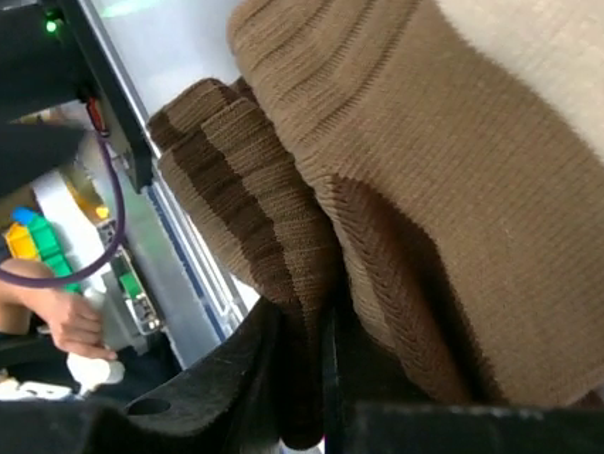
the depth at the spot at [265, 268], in centimeters?
About 12.5 centimeters.
what is distance of the spot at [19, 125] to the camera
Give it in centimeters.
About 13.1 centimeters.
I'd like the distance from the camera to the spot at [247, 322]. Give it in centimeters.
About 11.2 centimeters.
From where this photo was taken, how far away is the spot at [518, 153], in centimeters?
About 7.6 centimeters.
Does the spot at [407, 298] appear deeper in the image than the spot at [177, 4]?
No.
Distance from the spot at [247, 322] to the spot at [19, 125], in centimeters?
About 7.1 centimeters.
